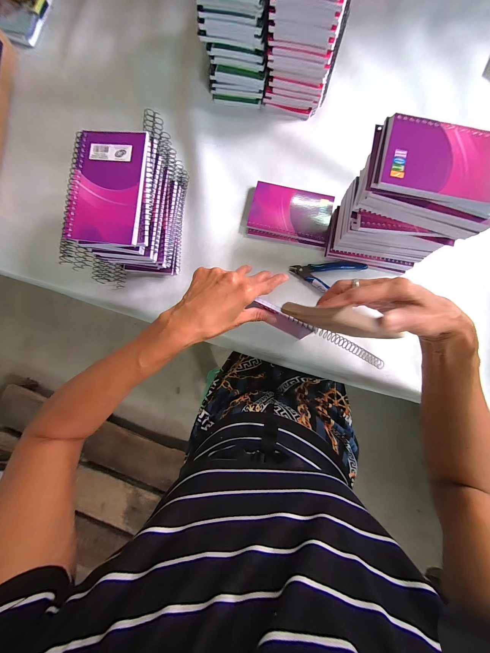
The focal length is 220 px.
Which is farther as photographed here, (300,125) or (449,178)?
(300,125)

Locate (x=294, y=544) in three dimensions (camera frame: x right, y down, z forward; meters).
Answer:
(0.040, 0.175, 0.179)

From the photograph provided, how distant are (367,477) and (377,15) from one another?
5.806 ft

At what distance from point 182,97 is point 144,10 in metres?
0.209

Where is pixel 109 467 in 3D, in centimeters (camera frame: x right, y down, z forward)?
(-67.0, 70.0, 110.3)

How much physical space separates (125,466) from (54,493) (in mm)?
1145

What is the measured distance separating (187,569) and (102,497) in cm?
126.2

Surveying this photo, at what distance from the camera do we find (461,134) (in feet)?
0.752

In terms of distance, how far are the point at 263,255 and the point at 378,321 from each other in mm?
236

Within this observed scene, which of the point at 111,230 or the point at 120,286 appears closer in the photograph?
the point at 111,230

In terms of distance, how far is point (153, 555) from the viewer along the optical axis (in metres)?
0.169

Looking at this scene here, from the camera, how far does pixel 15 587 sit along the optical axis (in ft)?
0.484

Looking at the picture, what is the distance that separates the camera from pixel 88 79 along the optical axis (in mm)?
411

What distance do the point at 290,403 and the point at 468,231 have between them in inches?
13.71

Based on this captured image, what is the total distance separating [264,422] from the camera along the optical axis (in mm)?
356

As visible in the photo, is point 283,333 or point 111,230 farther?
point 283,333

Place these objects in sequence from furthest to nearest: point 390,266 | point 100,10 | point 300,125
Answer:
point 100,10
point 300,125
point 390,266

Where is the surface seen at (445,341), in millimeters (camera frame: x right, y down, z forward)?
(219, 16, 243)

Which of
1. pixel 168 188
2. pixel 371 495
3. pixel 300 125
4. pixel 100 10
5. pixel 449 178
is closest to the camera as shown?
pixel 449 178

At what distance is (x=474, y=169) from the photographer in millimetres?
227

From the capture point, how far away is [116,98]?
404 mm

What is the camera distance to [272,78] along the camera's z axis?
0.362m

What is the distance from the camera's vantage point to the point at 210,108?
39.9 centimetres
